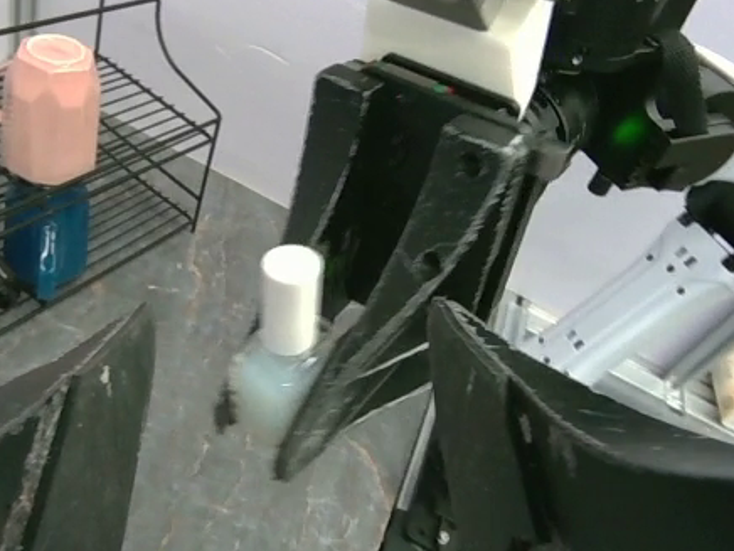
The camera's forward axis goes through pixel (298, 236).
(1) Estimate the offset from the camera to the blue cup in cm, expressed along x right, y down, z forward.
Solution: [-23.7, 1.3, 61.2]
